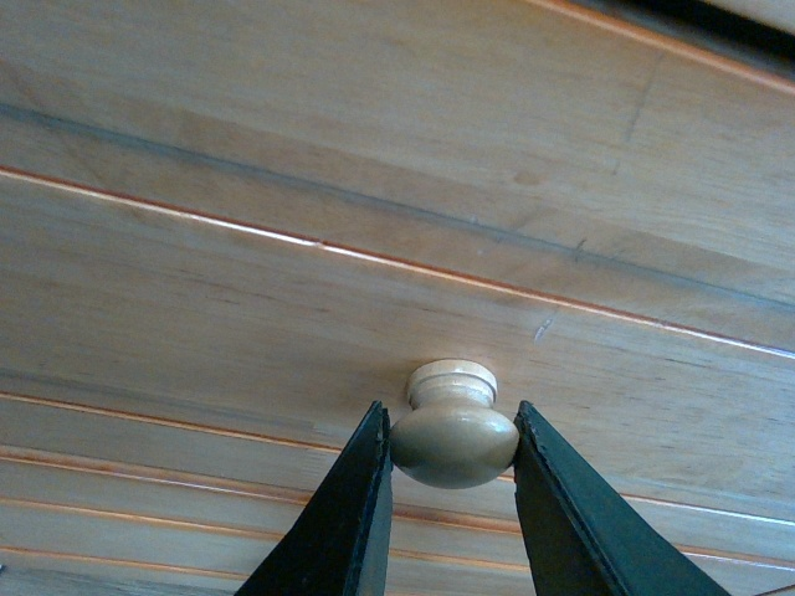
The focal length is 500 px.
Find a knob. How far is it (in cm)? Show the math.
Pixel: (454, 435)
Edges: (438, 487), (478, 364)
Span in pixels = √((478 − 438)² + (487 − 364)²) = 129 px
True span ≈ 2.4 cm
Depth = focal length × true span / span in pixels = 500 × 2.4 / 129 = 9.3 cm
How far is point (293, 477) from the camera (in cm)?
14.4
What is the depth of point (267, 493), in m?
0.15
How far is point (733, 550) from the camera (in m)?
0.18
